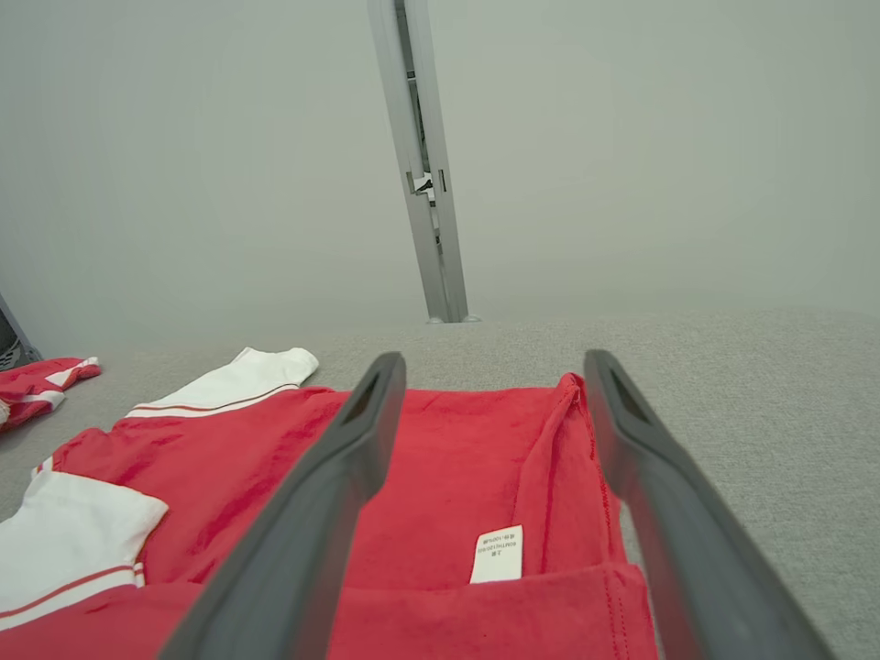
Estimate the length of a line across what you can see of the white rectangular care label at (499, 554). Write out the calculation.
Actual span ≈ 2.5 cm
Endpoints: (475, 554), (522, 554)
Span in pixels = 522 − 475 = 47 px
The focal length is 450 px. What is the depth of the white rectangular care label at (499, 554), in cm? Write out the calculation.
Depth = focal length × actual span ÷ span in pixels = 450 × 2.5 ÷ 47 = 23.9 cm
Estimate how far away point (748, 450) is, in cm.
29.2
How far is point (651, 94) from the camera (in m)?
0.65
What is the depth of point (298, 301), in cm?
87.2
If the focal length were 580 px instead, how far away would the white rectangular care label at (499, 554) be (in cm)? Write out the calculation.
Depth = focal length × actual span ÷ span in pixels = 580 × 2.5 ÷ 47 = 30.9 cm
